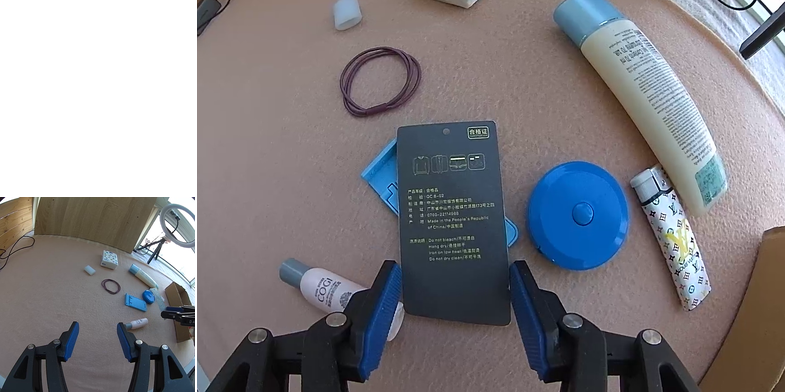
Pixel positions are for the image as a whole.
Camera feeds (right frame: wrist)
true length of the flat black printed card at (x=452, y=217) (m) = 0.10
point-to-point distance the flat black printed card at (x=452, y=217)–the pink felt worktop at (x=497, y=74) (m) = 0.09
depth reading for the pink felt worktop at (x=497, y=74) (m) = 0.15
